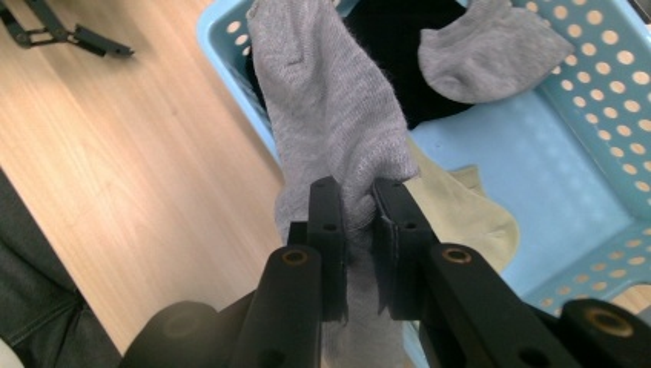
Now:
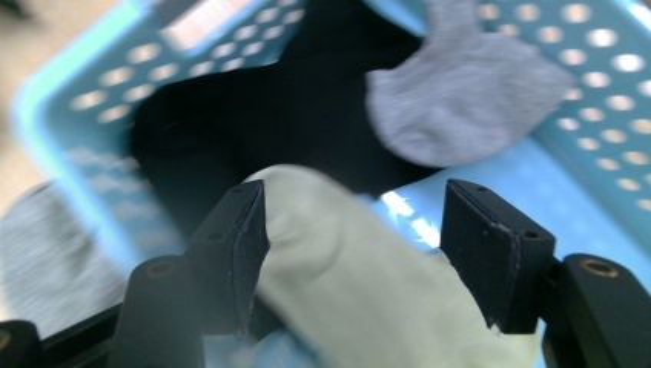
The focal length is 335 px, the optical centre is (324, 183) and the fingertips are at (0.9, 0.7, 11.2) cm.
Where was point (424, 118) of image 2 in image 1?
[457, 67]
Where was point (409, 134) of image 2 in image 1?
[444, 77]
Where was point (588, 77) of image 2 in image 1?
[583, 47]
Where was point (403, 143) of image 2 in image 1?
[440, 83]
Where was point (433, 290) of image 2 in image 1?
[446, 197]
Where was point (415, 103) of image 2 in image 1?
[452, 55]
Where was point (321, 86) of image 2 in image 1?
[385, 37]
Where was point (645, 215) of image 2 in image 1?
[613, 160]
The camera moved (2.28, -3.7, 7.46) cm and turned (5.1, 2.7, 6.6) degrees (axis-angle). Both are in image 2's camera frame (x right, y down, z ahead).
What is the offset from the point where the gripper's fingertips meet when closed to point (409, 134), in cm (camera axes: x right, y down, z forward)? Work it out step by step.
Same point in image 1: (444, 77)
Lens distortion: small
With the camera's turn undone = (444, 77) rotated by (-5.1, -2.7, -6.6) degrees = (413, 99)
Disparity in y = 99 - 134 = -35 px
Pixels from centre = 99 - 183 = -84 px
Depth = (focal length * move down - pixels from centre * move ahead) / disparity = (335 * (-3.7) - (-84) * 7.46) / (-35) = (-1239.5 - (-626.64)) / (-35) = -612.86 / (-35) = 17.5 cm
Right of the camera = (x - centre x) * depth / focal length = (409 - 324) * 17.5 / 335 = 4.4 cm
Down from the camera = (y - centre y) * depth / focal length = (134 - 183) * 17.5 / 335 = -2.6 cm
Offset = (right, down, depth) - fingertips = (4.4, -2.6, 17.5) - (0.9, 0.7, 11.2) = (3.5, -3.3, 6.3) cm
Is that point where the fingertips would close? no
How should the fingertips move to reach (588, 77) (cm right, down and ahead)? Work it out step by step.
Same point in image 1: (583, 47)
Lens distortion: small
With the camera's turn undone = (583, 47) rotated by (-5.1, -2.7, -6.6) degrees = (536, 59)
Disparity in x = 536 - 588 = -52 px
Pixels from centre = 536 - 324 = 212 px
Depth = (focal length * move right - pixels from centre * move ahead) / disparity = (335 * 2.28 - 212 * 7.46) / (-52) = (763.8 - 1581.52) / (-52) = -817.72 / (-52) = 15.7 cm
Right of the camera = (x - centre x) * depth / focal length = (588 - 324) * 15.7 / 335 = 12.4 cm
Down from the camera = (y - centre y) * depth / focal length = (77 - 183) * 15.7 / 335 = -5.0 cm
Offset = (right, down, depth) - fingertips = (12.4, -5.0, 15.7) - (0.9, 0.7, 11.2) = (11.5, -5.7, 4.5) cm
Is that point where the fingertips would close? no
